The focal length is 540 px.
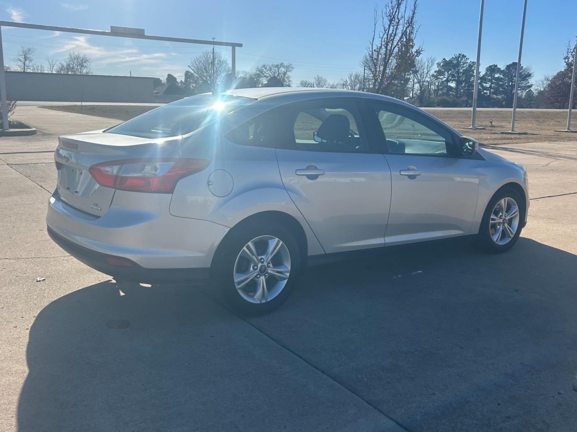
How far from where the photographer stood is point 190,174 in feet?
11.9

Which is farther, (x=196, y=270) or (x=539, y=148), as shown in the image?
(x=539, y=148)

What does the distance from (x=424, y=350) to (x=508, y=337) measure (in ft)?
2.33

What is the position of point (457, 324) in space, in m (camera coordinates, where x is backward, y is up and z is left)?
(-4.09, -0.82, -1.28)

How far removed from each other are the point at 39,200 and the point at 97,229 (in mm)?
4540

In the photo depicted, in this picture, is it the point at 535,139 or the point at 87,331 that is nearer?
the point at 87,331

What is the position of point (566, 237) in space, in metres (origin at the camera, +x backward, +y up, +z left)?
(-6.56, -0.26, -3.37)

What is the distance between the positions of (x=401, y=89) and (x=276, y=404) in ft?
64.0

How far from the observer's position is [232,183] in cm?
378

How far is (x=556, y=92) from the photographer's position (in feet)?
224

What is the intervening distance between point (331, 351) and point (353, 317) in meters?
0.61

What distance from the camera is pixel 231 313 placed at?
4157 millimetres

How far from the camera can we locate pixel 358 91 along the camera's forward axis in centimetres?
496

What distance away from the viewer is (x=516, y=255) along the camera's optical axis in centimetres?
587

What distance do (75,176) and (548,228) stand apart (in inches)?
230

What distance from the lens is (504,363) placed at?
3.49 metres

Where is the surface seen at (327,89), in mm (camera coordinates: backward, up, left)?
(-4818, 1131, -351)

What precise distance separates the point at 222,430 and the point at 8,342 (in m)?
1.73

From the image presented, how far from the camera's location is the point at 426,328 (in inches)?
157

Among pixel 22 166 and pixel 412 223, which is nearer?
pixel 412 223

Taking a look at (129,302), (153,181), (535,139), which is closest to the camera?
(153,181)

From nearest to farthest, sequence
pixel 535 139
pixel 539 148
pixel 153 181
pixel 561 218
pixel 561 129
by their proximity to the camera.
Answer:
pixel 153 181 → pixel 561 218 → pixel 539 148 → pixel 535 139 → pixel 561 129

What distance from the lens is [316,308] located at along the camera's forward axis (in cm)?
432
